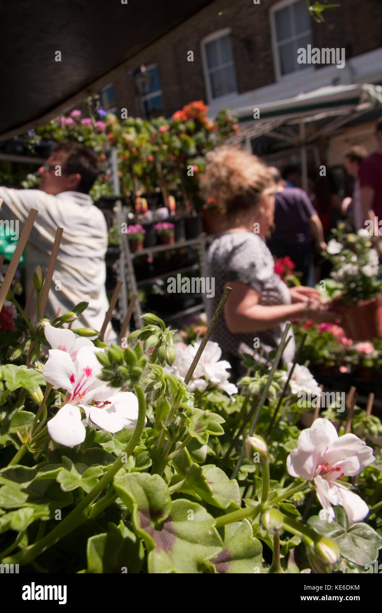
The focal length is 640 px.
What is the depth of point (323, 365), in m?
3.238
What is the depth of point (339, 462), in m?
0.992
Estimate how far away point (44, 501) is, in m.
0.934
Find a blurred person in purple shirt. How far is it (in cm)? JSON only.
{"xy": [296, 229], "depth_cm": 455.3}
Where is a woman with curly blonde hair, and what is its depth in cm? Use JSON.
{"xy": [248, 260], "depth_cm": 214.0}
